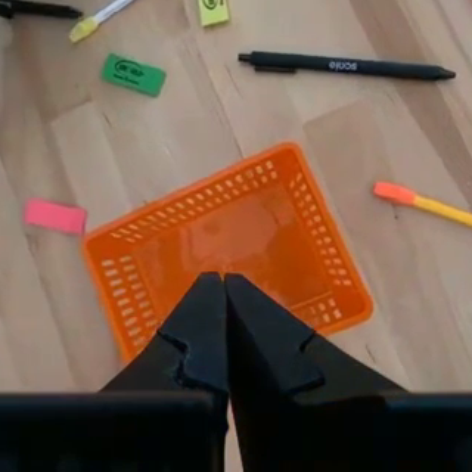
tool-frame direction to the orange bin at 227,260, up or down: down
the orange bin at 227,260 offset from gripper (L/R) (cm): 2.4 to the right
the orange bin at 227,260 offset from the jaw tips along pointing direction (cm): 21.6
